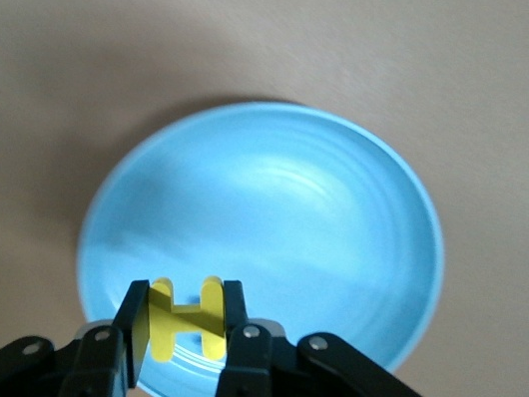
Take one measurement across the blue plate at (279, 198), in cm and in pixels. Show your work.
Real span ~ 18.4 cm
Edges: (96, 196), (442, 253)
Span in pixels = sqrt((442 - 96)**2 + (253 - 196)**2) = 351 px
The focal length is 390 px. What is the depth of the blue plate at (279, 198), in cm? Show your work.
Distance = focal length * real span / span in pixels = 390 * 18.4 / 351 = 20.4 cm
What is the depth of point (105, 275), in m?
0.22
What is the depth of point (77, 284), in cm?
23.6
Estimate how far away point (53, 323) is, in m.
0.24
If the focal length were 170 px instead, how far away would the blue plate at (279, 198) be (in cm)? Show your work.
Distance = focal length * real span / span in pixels = 170 * 18.4 / 351 = 8.9 cm
